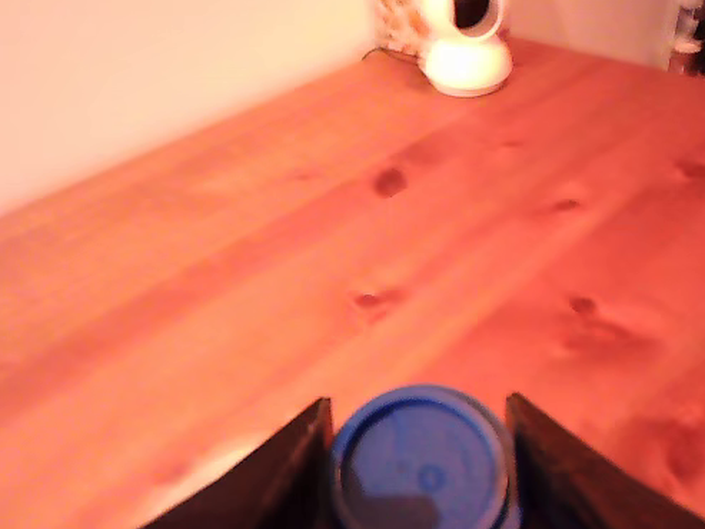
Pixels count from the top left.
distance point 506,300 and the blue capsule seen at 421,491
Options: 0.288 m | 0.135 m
0.288 m
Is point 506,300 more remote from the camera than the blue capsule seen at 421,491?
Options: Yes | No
Yes
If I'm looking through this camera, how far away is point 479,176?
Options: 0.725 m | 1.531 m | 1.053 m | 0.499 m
0.499 m
